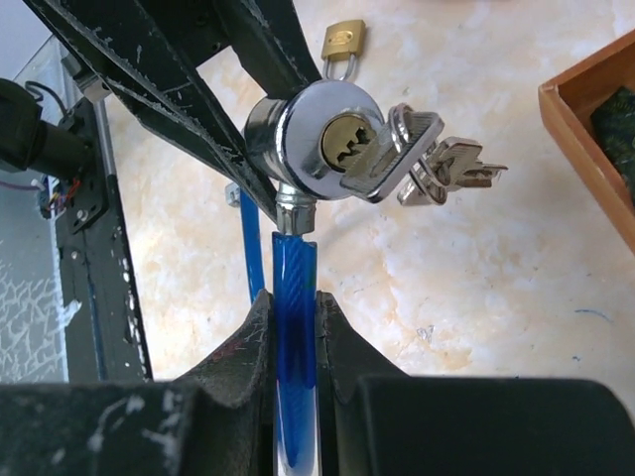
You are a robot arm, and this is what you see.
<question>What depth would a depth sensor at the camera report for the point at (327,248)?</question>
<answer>34.9 centimetres.</answer>
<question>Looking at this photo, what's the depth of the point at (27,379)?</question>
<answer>The camera is 51.6 centimetres from the point at (27,379).</answer>
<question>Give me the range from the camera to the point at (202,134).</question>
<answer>I'd say 12.1 centimetres.</answer>
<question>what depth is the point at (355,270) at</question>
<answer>The camera is 33.1 centimetres from the point at (355,270).</answer>
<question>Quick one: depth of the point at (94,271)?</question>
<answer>50.4 centimetres or so.</answer>
